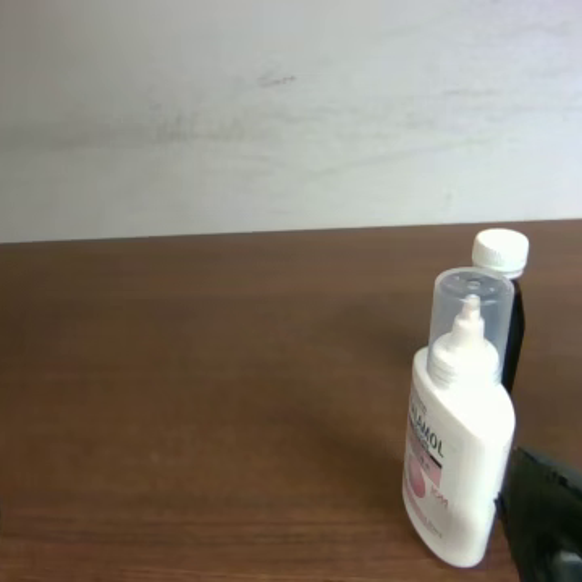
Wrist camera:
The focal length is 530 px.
> How far would the fingers have to move in a straight line to touch the white bottle at (463, 411)? Tell me briefly.
0.149 meters in a straight line.
> The dark bottle at (501, 244) is to the right of the end effector, true? Answer yes or no.
Yes
> To center the gripper on the printed label at (434, 450), go left or right? Tell me briefly.
Right.
> distance camera the printed label at (434, 450)
Tell me briefly.
About 0.232 meters from the camera.
> 0.3 meters forward along the gripper axis — would that still leave it short of the dark bottle at (501, 244)? Answer yes or no.
No
